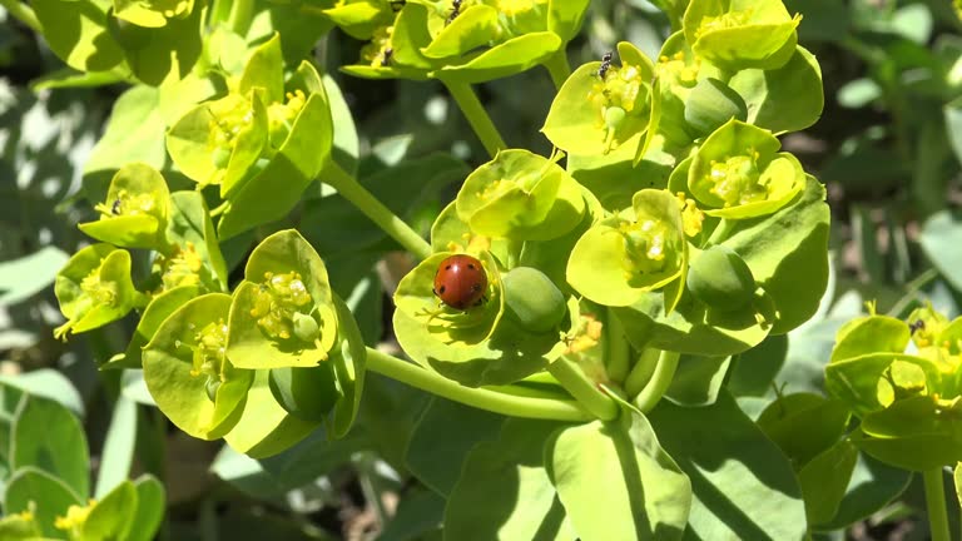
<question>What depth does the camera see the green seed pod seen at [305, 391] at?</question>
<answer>Around 0.22 meters.</answer>
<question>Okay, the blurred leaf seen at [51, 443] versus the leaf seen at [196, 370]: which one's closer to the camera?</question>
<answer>The leaf is closer to the camera.</answer>
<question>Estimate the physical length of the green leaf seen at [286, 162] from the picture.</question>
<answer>0.02 meters.</answer>
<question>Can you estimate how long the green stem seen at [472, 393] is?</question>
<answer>I'd put the green stem seen at [472, 393] at 0.03 meters.</answer>
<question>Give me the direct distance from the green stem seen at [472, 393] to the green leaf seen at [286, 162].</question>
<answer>It comes to 0.04 meters.</answer>
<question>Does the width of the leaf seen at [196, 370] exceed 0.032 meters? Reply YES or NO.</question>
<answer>NO.</answer>
